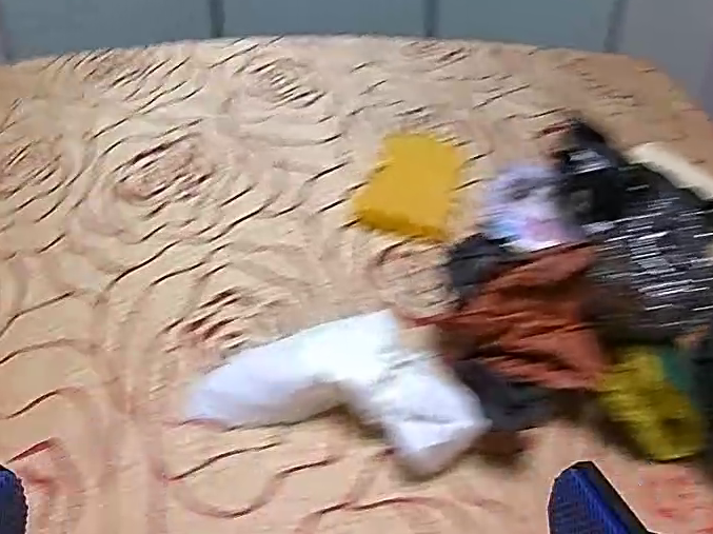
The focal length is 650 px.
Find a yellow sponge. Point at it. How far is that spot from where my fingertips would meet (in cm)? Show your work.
Where the fingertips would meet: at (282, 462), depth ≈ 13.1 cm
Yellow sponge: at (410, 189), depth ≈ 32.6 cm
Ahead = object depth - fingertip depth = 32.6 - 13.1 = 19.5 cm
Right of the fingertips ≈ 6.5 cm
Down from the fingertips ≈ -8.8 cm
Total distance = sqrt(ahead^2 + right^2 + down^2) = sqrt(19.5^2 + 6.5^2 + (-8.8)^2) = 22.4 cm
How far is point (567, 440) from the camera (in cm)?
22.8
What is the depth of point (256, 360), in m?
0.24
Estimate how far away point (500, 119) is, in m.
0.41
